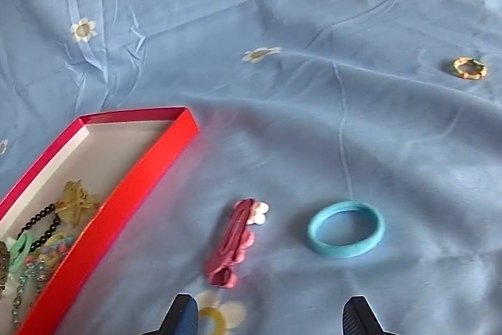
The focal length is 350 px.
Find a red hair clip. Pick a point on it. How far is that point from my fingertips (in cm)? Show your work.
Where the fingertips would meet: pixel (270, 309), depth ≈ 12.9 cm
Red hair clip: pixel (234, 242), depth ≈ 19.9 cm
Forward = object depth - fingertip depth = 19.9 - 12.9 = 7.0 cm
Right of the fingertips ≈ -2.0 cm
Down from the fingertips ≈ -2.0 cm
Straight-line distance = √(forward² + right² + down²) = √(7.0² + (-2.0)² + (-2.0)²) = 7.5 cm
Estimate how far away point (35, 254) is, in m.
0.268
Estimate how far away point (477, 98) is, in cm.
19.1
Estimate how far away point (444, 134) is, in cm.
19.2
